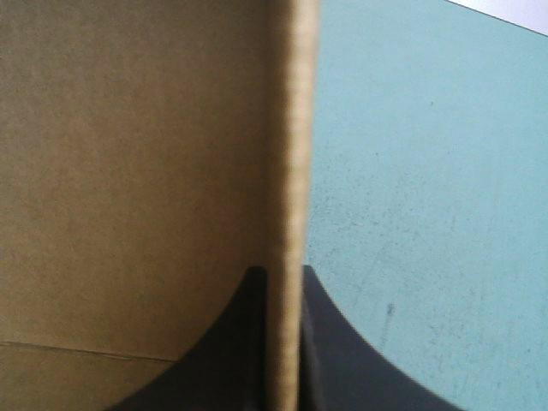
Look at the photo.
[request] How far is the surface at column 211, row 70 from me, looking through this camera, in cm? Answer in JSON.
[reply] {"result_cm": 15.2}
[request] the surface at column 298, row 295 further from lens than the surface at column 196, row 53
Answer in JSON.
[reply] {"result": false}
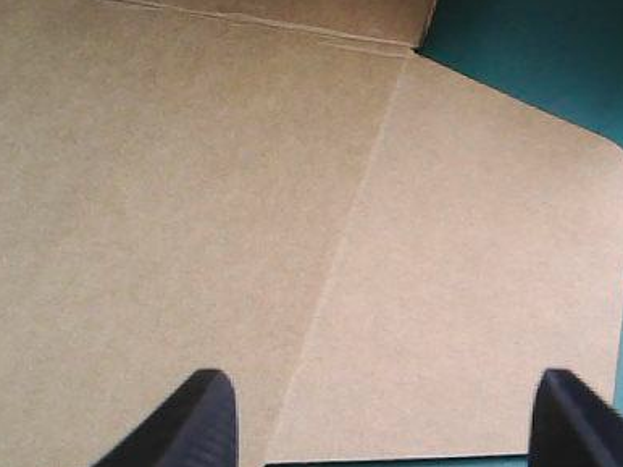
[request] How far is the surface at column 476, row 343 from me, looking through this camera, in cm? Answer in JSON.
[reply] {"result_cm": 26.0}
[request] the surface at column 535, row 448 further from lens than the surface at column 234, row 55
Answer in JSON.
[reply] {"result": false}
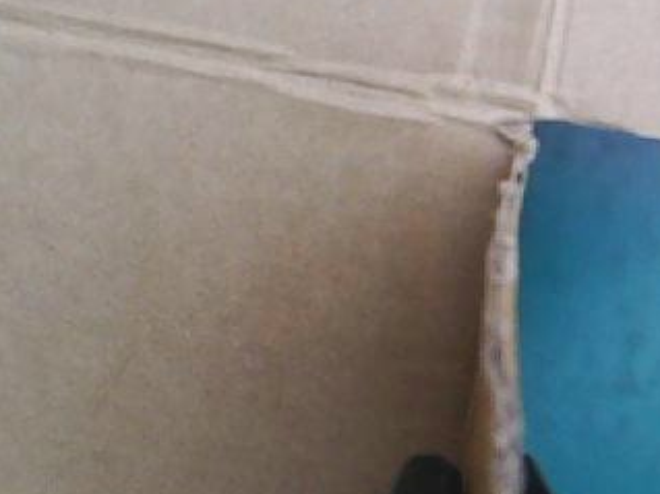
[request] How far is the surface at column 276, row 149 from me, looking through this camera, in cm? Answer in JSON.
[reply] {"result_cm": 16.8}
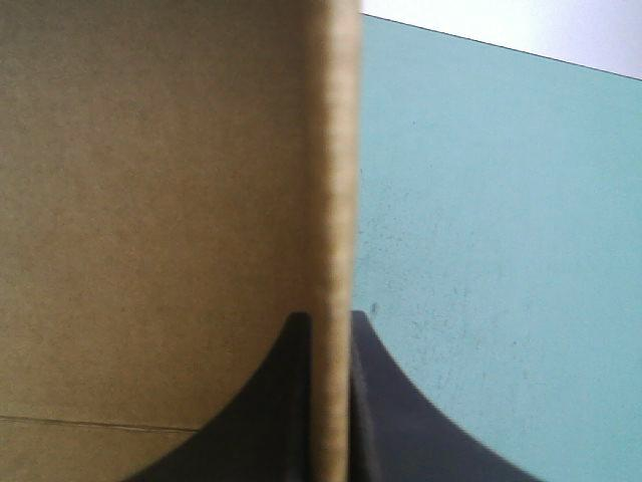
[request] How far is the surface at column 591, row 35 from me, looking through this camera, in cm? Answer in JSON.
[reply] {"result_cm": 60.7}
